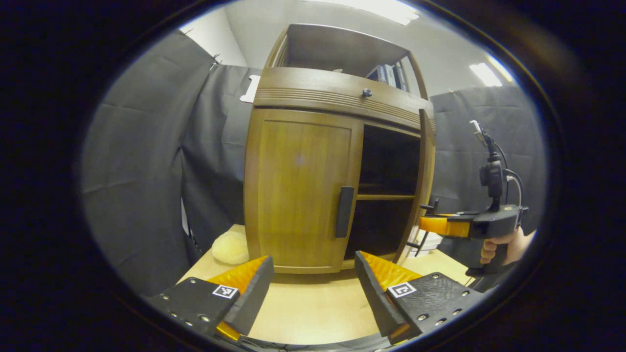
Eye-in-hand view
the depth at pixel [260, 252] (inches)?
9.6 inches
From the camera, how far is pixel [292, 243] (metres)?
0.249 metres
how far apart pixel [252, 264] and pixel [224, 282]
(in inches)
1.5 inches
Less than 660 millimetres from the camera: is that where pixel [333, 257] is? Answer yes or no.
yes
